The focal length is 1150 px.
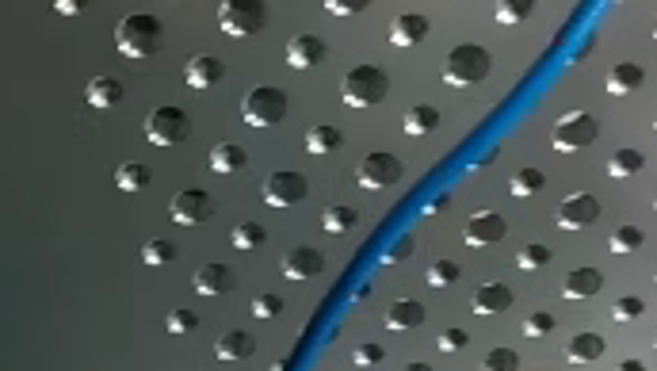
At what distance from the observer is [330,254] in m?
0.255

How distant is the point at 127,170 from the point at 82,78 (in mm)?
24

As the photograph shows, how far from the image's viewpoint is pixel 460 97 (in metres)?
0.235

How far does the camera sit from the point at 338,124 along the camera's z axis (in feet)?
0.776

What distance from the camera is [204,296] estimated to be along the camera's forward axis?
25.9cm

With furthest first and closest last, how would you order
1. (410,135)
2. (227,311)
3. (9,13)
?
(227,311) → (410,135) → (9,13)

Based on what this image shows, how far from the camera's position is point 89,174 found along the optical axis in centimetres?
24.0

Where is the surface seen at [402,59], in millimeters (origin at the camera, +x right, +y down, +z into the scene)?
(15, -25, 230)

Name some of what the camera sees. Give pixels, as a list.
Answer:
- blue cable (494, 128)

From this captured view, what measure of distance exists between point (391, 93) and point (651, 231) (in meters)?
0.069

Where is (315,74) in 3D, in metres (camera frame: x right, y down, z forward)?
(-0.003, -0.022, 0.230)

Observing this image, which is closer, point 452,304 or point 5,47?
point 5,47

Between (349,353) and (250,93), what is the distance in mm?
73

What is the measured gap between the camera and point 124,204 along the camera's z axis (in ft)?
0.801

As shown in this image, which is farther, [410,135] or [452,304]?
[452,304]

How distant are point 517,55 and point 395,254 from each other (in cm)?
5.4

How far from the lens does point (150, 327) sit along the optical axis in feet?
0.863

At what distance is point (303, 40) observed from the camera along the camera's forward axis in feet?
0.754
